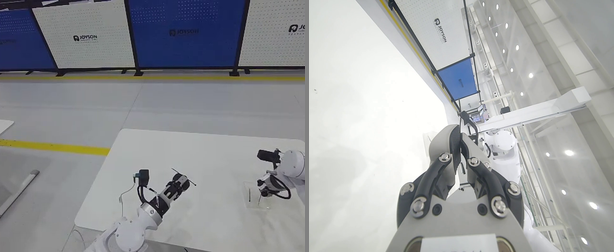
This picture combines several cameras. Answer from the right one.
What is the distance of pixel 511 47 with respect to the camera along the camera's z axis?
3864 mm

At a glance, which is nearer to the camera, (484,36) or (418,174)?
(418,174)

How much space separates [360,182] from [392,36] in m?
1.963

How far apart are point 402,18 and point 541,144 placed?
4.750 m

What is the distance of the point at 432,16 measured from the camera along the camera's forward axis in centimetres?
155.1

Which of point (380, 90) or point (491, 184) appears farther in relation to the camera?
point (380, 90)

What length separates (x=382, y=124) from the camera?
0.882ft

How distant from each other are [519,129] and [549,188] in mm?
2234

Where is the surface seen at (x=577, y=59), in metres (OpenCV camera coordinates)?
(2.445, -1.473, 2.075)

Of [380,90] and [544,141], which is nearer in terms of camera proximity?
[380,90]

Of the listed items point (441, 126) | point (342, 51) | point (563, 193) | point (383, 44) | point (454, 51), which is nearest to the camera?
point (342, 51)

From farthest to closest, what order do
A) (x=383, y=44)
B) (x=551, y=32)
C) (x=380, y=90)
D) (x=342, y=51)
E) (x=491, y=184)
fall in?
(x=551, y=32) → (x=383, y=44) → (x=380, y=90) → (x=342, y=51) → (x=491, y=184)

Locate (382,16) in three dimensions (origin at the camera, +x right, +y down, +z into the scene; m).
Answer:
(-0.946, -1.431, 1.286)

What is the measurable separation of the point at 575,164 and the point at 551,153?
2.563ft

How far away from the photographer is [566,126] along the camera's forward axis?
2.626 m

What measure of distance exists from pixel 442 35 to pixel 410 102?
2.027m

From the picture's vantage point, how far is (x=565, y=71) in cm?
235.3

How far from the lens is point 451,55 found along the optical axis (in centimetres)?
212.3

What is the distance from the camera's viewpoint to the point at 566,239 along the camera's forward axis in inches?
113.75

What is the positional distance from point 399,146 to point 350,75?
0.192m

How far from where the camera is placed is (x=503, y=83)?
4502mm

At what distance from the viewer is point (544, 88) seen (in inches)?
117.00

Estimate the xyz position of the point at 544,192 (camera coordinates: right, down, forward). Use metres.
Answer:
(3.014, 2.153, 3.735)
